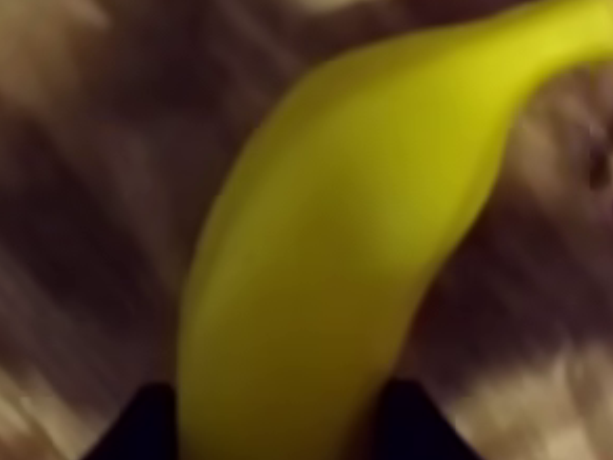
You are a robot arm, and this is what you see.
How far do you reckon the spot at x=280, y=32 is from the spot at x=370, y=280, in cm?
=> The real-world distance between the spot at x=280, y=32 and the spot at x=370, y=280 is approximately 4.6cm.
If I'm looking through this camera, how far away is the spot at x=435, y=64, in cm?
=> The distance between the lens and the spot at x=435, y=64 is 11.3cm.
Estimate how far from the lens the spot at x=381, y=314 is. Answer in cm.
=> The camera sees the spot at x=381, y=314 at a depth of 11.9cm.
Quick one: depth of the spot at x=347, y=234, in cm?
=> The range from the camera to the spot at x=347, y=234 is 11.5cm.
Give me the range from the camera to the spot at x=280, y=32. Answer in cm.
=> From the viewpoint of this photo, the spot at x=280, y=32 is 13.4cm away.
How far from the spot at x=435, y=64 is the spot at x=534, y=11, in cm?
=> Taking depth into account, the spot at x=534, y=11 and the spot at x=435, y=64 are 1.8cm apart.
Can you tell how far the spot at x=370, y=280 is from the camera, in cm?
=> The distance between the lens and the spot at x=370, y=280 is 11.7cm.
